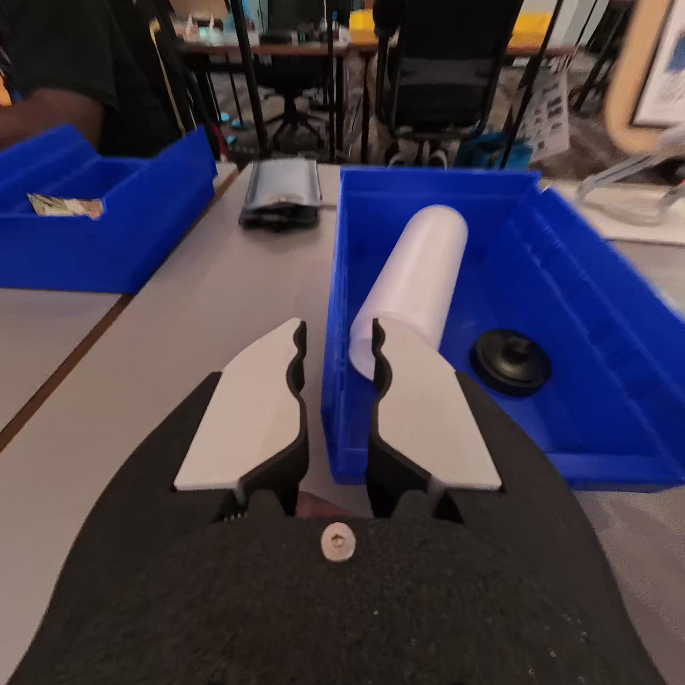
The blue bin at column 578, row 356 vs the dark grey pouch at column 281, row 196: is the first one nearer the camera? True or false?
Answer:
True
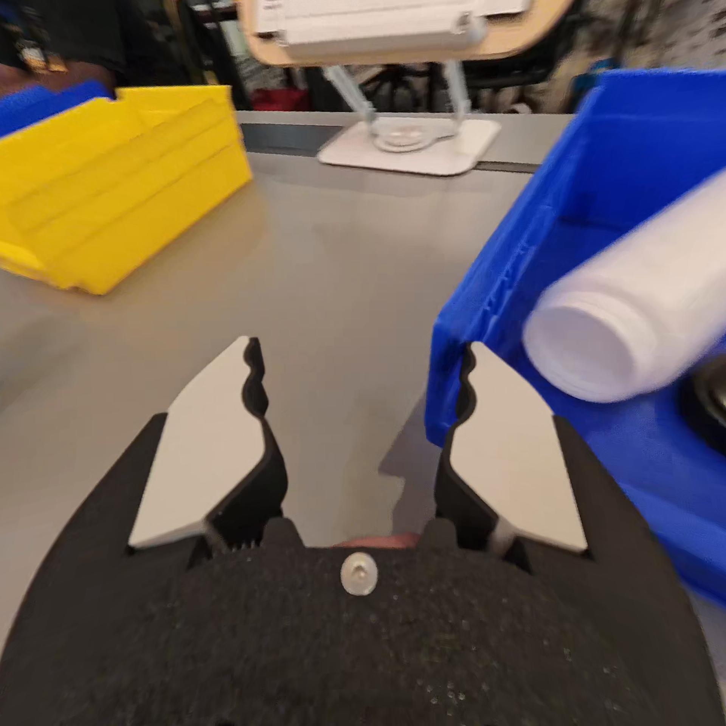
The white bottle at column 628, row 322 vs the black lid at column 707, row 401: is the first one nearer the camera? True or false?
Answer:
True
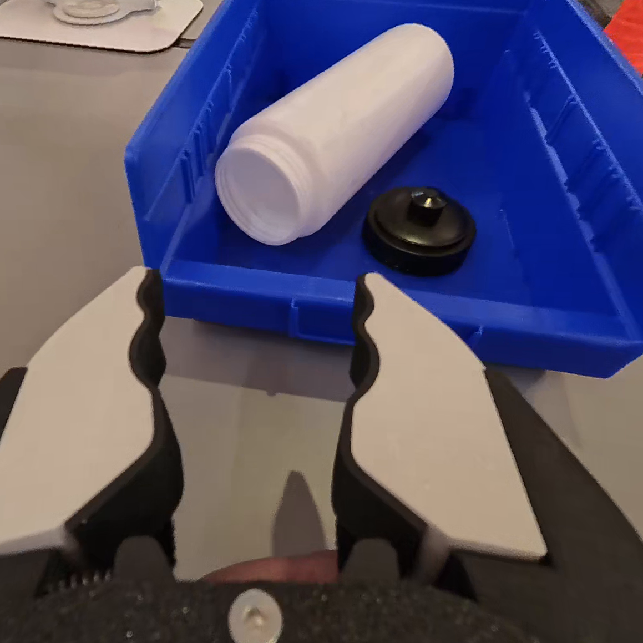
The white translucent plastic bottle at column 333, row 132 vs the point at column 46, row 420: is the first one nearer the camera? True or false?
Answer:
False
